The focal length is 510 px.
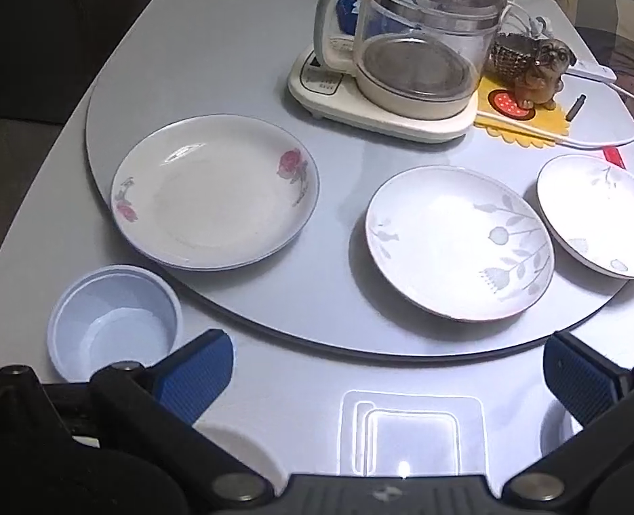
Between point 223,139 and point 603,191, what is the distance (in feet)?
1.498

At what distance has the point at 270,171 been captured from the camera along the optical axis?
1.715ft

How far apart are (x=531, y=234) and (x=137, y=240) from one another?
0.376m

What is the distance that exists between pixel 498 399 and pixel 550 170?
27.7cm

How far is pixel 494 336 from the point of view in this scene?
43.4 centimetres

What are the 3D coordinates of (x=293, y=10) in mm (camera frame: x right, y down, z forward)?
(-48, -409, 780)

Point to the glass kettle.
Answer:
[430, 30]

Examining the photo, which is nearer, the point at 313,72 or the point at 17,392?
the point at 17,392

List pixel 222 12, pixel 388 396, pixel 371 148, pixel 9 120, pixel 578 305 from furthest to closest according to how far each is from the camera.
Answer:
1. pixel 9 120
2. pixel 222 12
3. pixel 371 148
4. pixel 578 305
5. pixel 388 396

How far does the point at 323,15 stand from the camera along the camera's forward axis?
508mm

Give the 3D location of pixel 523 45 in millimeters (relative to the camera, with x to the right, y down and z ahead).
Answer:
(293, -308, 649)

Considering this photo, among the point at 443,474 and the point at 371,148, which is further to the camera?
the point at 371,148

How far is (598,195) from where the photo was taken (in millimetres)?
554

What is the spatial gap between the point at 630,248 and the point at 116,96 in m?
0.661

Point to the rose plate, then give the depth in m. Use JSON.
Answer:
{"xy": [215, 192], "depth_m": 0.512}

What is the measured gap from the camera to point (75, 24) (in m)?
1.320

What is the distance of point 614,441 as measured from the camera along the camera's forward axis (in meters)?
0.067

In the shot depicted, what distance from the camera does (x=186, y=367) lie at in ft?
0.392

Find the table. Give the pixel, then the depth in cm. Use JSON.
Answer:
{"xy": [228, 17], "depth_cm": 75.3}

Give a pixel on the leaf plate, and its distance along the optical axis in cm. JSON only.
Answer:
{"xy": [459, 241], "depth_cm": 48.3}

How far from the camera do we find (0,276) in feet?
1.489

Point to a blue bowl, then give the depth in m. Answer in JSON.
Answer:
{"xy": [114, 324], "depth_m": 0.438}

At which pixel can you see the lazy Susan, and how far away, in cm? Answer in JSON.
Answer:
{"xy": [281, 307], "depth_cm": 44.1}
